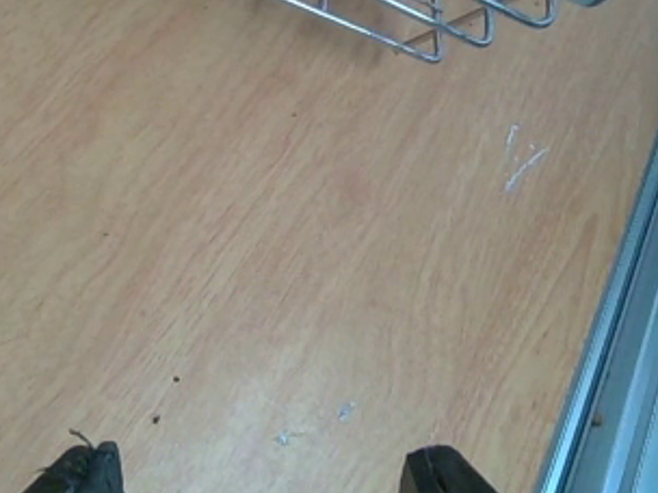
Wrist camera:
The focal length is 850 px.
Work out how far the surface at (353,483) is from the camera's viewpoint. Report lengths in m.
0.321 metres.
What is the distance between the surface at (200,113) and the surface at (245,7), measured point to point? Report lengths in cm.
They're about 5.9 centimetres apart.
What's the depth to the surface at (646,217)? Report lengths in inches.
Roughly 19.1 inches.
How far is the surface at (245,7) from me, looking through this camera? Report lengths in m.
Close to 0.352 metres.
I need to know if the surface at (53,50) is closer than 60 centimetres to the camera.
Yes.
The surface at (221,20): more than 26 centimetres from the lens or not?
Yes.
